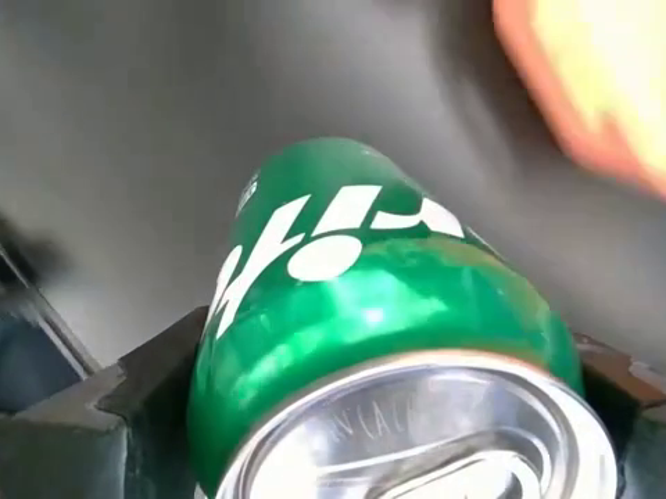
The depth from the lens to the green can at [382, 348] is 6.9 cm.
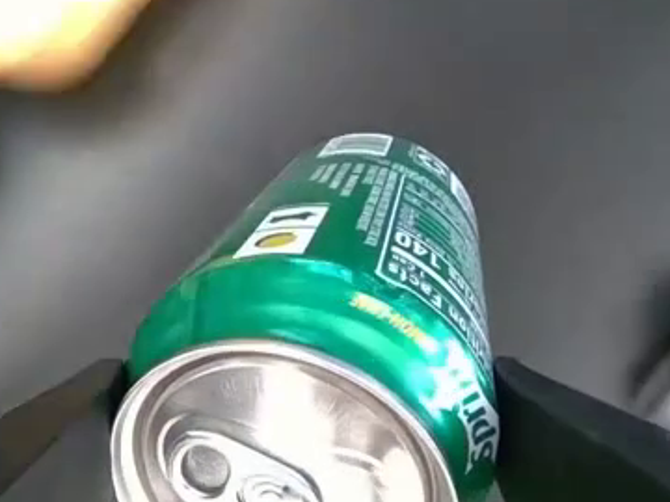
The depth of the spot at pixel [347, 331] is 8.3 cm.
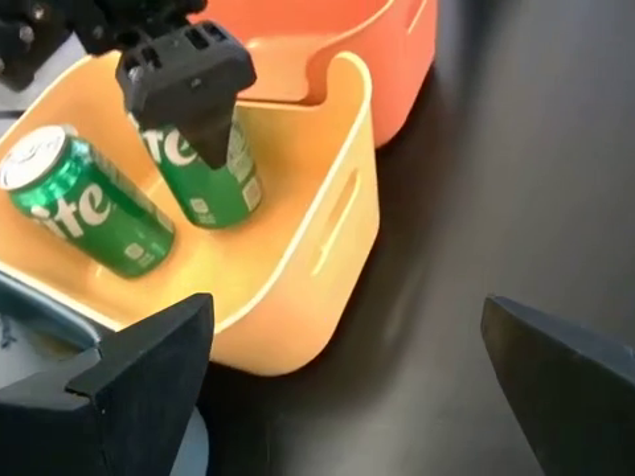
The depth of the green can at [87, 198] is 28.9 cm.
